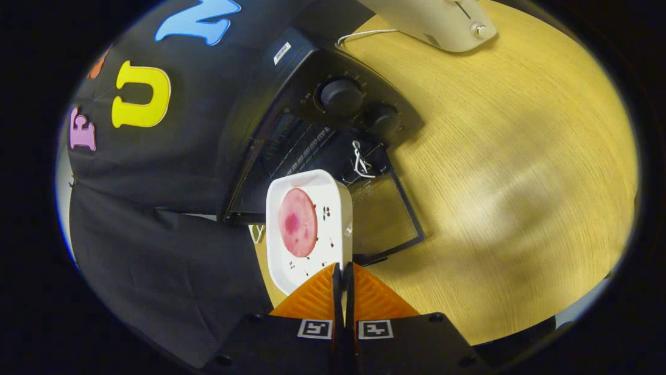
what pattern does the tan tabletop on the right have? fine wood grain
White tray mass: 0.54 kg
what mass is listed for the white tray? The white tray's mass is listed as 0.54 kg.
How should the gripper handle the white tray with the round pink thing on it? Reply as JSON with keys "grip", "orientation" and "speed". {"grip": "firm pinch on the rim", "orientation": "keep level so the pink item doesn't slide off", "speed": "slow"}
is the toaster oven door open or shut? The toaster oven door is open.
Quick sanity check: the spot at pixel (442,255) more than 9.2 cm out from the camera? Answer yes or no. yes
